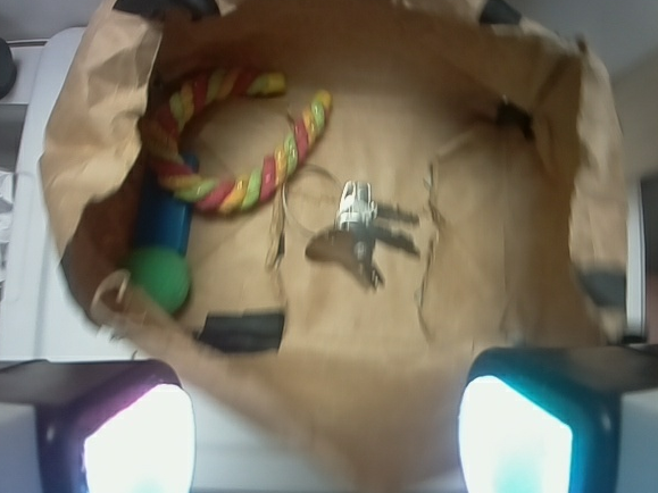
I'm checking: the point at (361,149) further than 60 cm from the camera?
No.
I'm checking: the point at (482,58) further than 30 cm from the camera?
No.
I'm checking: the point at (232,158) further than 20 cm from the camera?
Yes.
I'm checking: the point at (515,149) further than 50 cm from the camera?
No.
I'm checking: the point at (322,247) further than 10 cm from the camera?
Yes.
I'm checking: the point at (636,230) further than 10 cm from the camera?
Yes.
